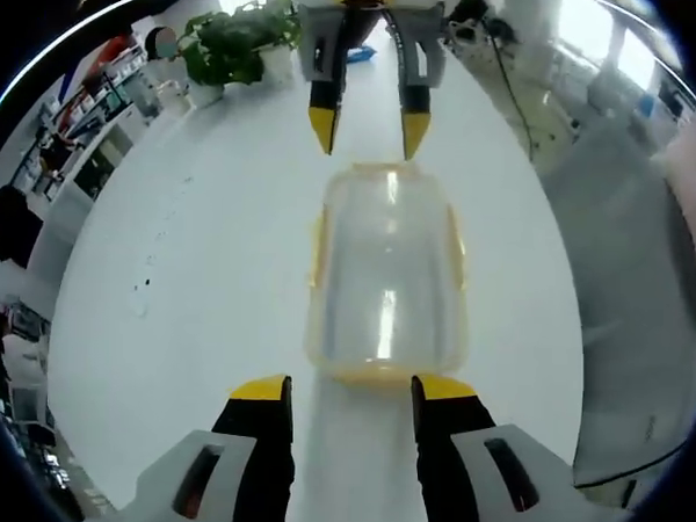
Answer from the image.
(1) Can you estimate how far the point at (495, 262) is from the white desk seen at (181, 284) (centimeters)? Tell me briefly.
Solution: 38.6 cm
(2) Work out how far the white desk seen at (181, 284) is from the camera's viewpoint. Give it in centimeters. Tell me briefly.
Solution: Looks like 27.2 cm.
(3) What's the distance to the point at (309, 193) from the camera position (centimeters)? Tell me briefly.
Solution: 30.8 cm from the camera.
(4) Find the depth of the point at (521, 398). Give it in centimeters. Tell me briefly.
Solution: I'd say 16.9 cm.
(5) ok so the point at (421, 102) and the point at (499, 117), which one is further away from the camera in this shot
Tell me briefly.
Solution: The point at (499, 117).
